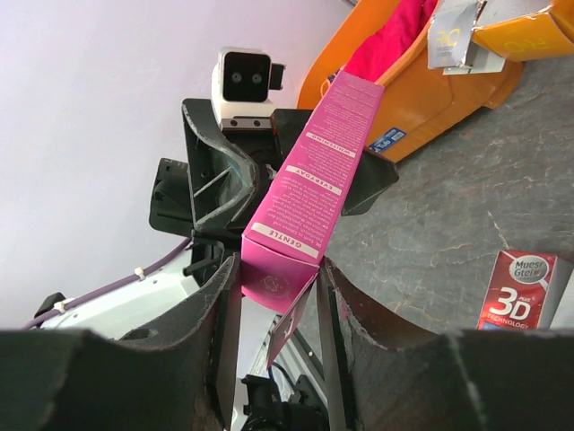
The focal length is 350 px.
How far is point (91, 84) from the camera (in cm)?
64.3
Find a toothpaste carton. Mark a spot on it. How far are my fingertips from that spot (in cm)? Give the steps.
Where the fingertips would meet: at (280, 265), depth ≈ 14.9 cm
Toothpaste carton: at (288, 233), depth ≈ 13.5 cm
Forward = object depth − fingertip depth = 13.5 − 14.9 = -1.4 cm
Right of the fingertips ≈ 0.3 cm
Down from the fingertips ≈ -1.4 cm
Total distance = √(forward² + right² + down²) = √((-1.4)² + 0.3² + (-1.4)²) = 2.0 cm
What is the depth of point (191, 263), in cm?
37.7
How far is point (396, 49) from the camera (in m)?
0.52
